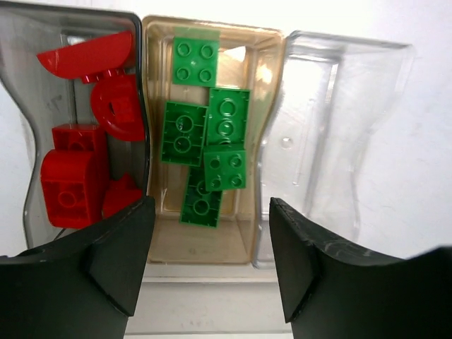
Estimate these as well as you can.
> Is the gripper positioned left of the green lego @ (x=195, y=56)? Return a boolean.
False
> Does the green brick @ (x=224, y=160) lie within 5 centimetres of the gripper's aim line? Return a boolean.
True
